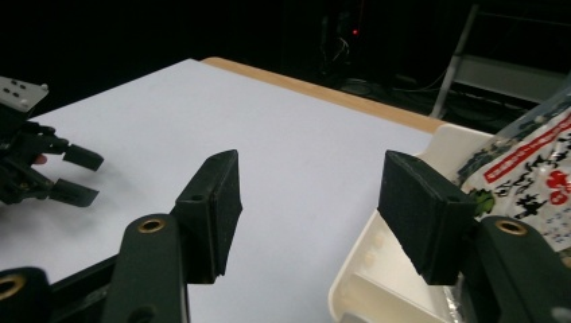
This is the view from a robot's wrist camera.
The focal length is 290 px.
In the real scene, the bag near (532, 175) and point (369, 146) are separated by 22.4 centimeters, point to point.
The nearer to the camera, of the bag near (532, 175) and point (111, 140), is the bag near (532, 175).
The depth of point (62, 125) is 48.3 centimeters.
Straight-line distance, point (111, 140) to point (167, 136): 8.7 centimeters.
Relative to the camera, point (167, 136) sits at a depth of 45.9 centimeters.
